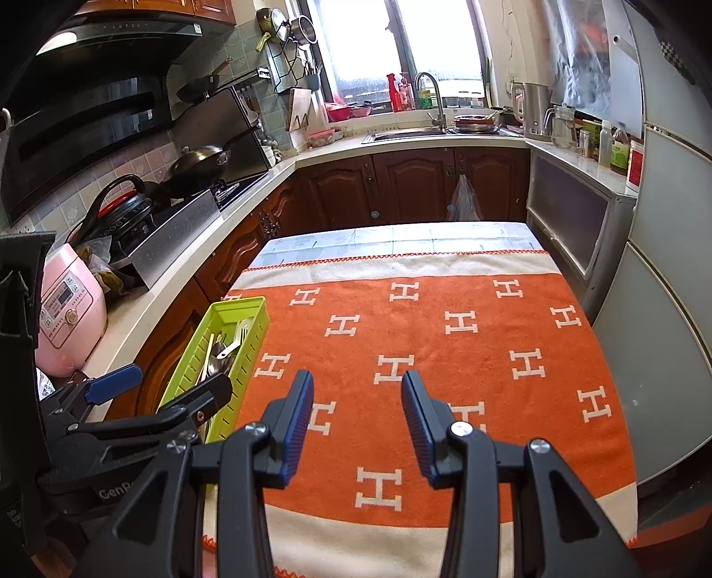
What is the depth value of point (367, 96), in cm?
Around 134.6 cm.
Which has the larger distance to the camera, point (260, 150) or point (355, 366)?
Point (260, 150) is further away.
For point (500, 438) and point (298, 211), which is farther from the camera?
Point (298, 211).
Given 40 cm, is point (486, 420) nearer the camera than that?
Yes.
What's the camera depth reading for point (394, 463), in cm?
Around 24.4 cm.
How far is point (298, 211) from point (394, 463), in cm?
Somewhere around 112.9 cm.
